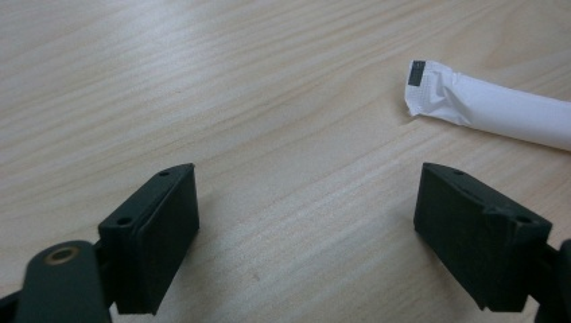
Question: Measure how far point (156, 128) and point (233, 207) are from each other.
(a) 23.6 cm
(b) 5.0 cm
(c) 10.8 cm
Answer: (b) 5.0 cm

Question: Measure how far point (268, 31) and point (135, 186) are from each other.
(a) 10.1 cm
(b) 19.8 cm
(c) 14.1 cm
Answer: (a) 10.1 cm

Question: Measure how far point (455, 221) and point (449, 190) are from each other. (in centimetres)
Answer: 0.8 cm.

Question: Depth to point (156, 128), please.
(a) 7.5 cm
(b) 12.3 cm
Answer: (b) 12.3 cm

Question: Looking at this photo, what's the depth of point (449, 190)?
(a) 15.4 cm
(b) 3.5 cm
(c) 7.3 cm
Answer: (c) 7.3 cm

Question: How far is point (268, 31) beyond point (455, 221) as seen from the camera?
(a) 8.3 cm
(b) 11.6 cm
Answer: (a) 8.3 cm

